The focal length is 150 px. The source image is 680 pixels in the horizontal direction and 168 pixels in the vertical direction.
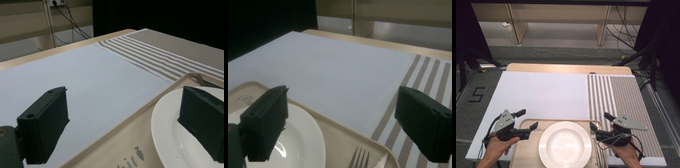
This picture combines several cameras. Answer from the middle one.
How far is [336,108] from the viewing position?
30.2 cm

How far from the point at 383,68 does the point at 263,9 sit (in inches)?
31.82

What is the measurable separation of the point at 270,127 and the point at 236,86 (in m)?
0.379

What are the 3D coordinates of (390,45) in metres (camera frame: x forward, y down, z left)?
(0.509, -0.124, -0.164)

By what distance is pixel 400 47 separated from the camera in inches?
19.59

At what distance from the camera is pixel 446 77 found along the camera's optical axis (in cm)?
35.7

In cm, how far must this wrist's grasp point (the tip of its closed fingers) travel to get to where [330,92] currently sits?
22.8

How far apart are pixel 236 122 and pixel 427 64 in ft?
1.446

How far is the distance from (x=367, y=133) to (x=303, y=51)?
0.349 meters

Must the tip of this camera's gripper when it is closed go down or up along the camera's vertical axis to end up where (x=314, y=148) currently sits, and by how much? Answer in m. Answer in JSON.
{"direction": "down", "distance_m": 0.090}

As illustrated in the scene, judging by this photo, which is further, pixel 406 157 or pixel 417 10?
pixel 417 10

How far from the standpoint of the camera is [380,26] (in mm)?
2476

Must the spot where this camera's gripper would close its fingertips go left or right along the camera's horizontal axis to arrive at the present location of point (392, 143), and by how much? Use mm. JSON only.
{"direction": "right", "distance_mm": 80}

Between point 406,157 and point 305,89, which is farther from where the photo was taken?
point 305,89

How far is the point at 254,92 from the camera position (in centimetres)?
34.3

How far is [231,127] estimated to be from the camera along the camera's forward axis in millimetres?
59

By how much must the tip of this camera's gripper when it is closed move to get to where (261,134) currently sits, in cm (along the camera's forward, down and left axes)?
(-5.0, 1.5, 3.3)

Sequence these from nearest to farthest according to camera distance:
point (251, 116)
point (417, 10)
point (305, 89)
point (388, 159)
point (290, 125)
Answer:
point (251, 116)
point (388, 159)
point (290, 125)
point (305, 89)
point (417, 10)

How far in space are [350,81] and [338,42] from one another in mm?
223

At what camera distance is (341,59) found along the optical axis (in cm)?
45.0

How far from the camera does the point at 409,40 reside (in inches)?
81.94

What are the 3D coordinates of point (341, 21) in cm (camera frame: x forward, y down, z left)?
(247.6, -101.8, -1.3)

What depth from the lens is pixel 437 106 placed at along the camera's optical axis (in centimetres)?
7.0

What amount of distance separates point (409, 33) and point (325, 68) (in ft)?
7.208

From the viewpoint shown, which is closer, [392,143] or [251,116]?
[251,116]

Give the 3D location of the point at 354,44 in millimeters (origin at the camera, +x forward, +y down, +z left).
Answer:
(520, -134, -47)

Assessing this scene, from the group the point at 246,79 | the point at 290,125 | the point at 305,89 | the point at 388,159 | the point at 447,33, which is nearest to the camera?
the point at 388,159
